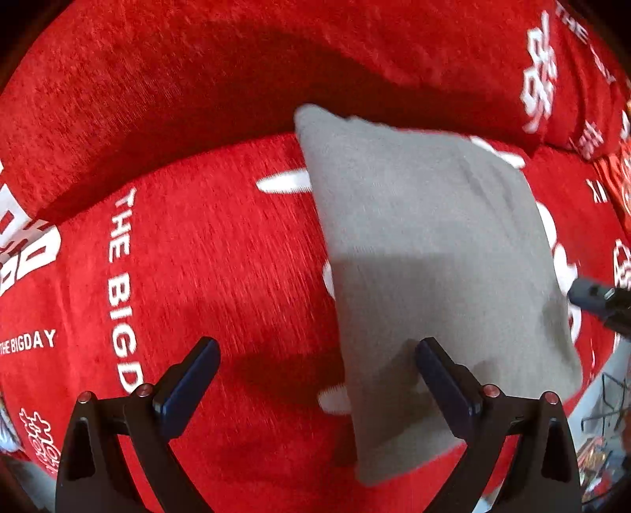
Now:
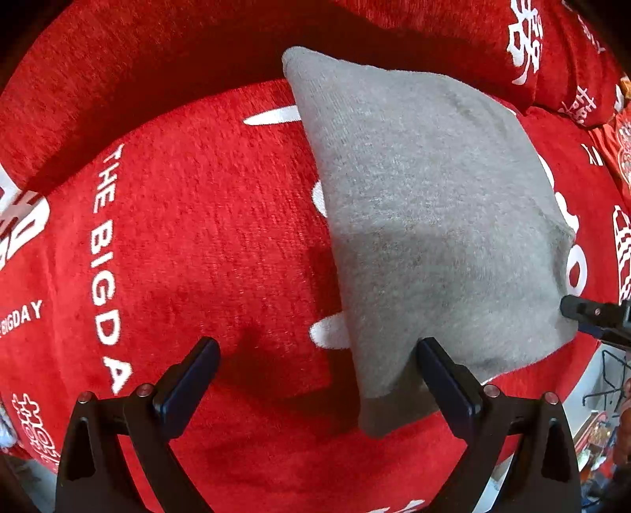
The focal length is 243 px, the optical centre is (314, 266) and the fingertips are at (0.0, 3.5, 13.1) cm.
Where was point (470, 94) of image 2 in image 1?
[481, 160]
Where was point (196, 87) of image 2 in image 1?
[208, 140]
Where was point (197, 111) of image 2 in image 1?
[210, 166]
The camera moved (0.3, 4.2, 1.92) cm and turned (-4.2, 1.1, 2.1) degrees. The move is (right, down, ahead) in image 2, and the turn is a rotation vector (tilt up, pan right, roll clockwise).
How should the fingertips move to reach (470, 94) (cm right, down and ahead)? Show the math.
In image 1: (481, 160)
Lens distortion: too large to triangulate
Estimated depth: about 15.6 cm
Right of the camera: about 15.4 cm
Down from the camera: about -17.0 cm
Offset = (right, down, depth) - fingertips = (15.4, -17.0, 15.6) - (0.0, 3.5, 13.1) = (15.4, -20.5, 2.5) cm
Is that point where the fingertips would close? no
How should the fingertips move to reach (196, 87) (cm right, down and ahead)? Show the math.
In image 1: (208, 140)
Lens distortion: too large to triangulate
Estimated depth: about 17.5 cm
Right of the camera: about -12.0 cm
Down from the camera: about -18.2 cm
Offset = (right, down, depth) - fingertips = (-12.0, -18.2, 17.5) - (0.0, 3.5, 13.1) = (-12.0, -21.7, 4.4) cm
Is that point where the fingertips would close? no
